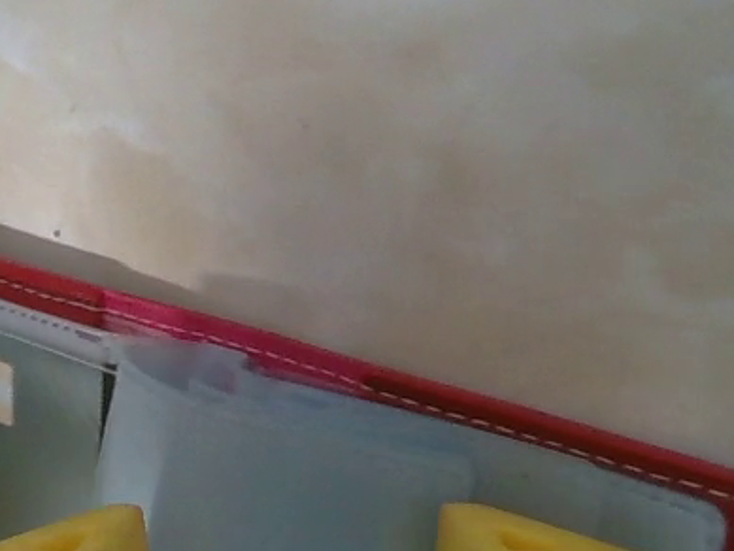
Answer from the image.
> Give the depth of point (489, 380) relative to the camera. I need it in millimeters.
97 mm.
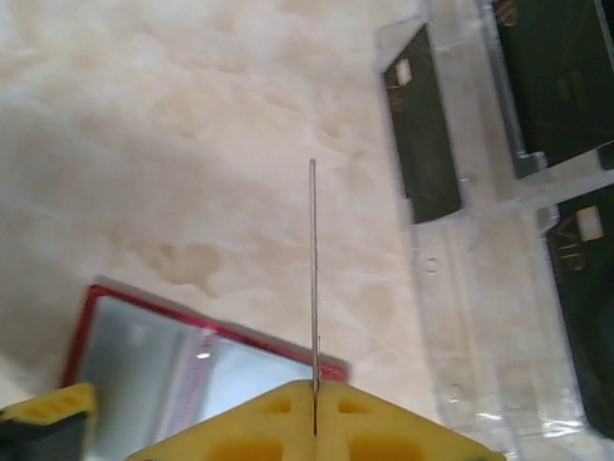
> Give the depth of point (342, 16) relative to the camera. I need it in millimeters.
276 mm.
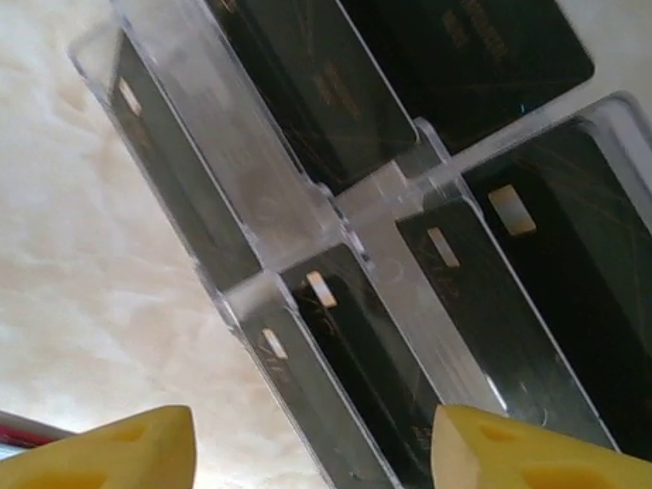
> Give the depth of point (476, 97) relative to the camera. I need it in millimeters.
123 mm.
